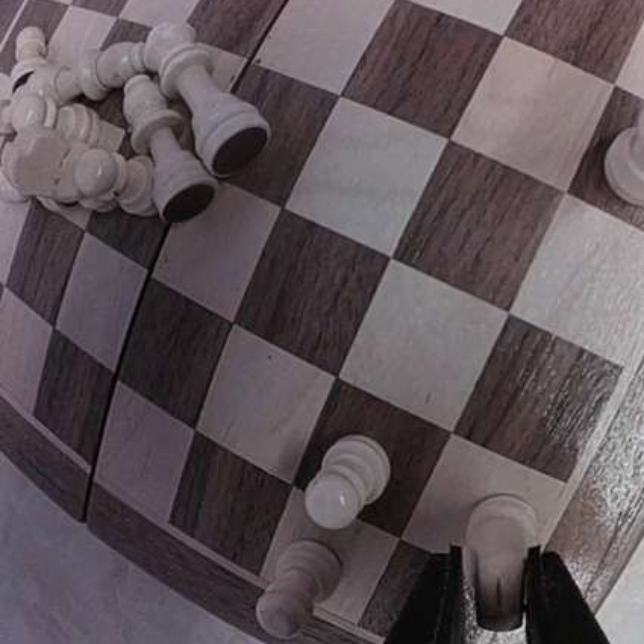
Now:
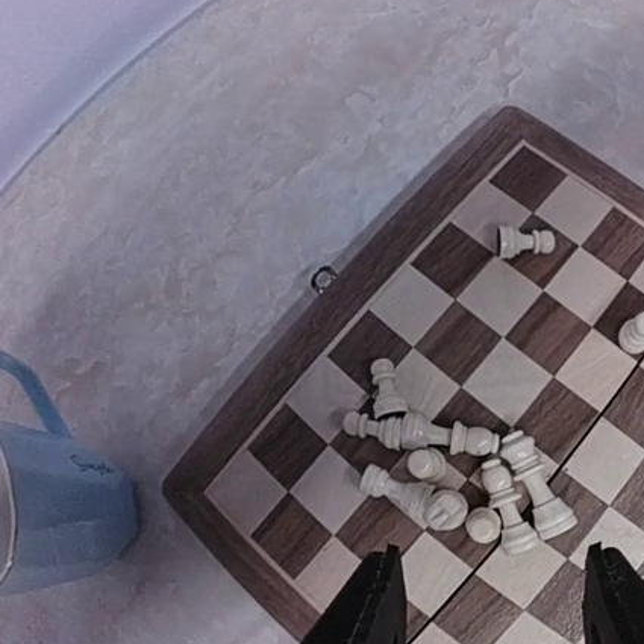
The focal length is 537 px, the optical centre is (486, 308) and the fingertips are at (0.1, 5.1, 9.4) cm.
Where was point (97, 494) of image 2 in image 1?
out of view
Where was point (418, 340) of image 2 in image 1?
out of view
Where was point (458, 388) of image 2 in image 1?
[114, 21]
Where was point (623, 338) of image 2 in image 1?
out of view
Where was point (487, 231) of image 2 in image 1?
out of view
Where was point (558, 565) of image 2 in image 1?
[269, 227]
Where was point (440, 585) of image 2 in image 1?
[116, 314]
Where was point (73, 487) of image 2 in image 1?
out of view
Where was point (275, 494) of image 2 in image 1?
out of view
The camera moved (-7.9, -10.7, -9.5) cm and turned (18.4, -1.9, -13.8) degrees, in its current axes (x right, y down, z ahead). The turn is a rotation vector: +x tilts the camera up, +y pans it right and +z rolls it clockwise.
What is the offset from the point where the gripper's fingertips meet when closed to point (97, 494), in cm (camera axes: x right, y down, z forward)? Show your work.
In image 1: out of view, so can't triangulate
Depth ~ 20.5 cm
Right of the camera ~ -19.2 cm
Down from the camera ~ 9.2 cm
Offset = (right, down, depth) - fingertips = (-19.2, 9.2, 20.5) - (0.1, 5.1, 9.4) = (-19.3, 4.1, 11.1) cm
Between the fingers? no
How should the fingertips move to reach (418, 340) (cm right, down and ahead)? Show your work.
In image 1: out of view, so can't triangulate
Depth ~ 25.3 cm
Right of the camera = (x - centre x) * depth / focal length = (418 - 486) * 25.3 / 537 = -3.2 cm
Down from the camera = (y - centre y) * depth / focal length = (340 - 308) * 25.3 / 537 = 1.5 cm
Offset = (right, down, depth) - fingertips = (-3.2, 1.5, 25.3) - (0.1, 5.1, 9.4) = (-3.3, -3.6, 15.9) cm
Between the fingers? no
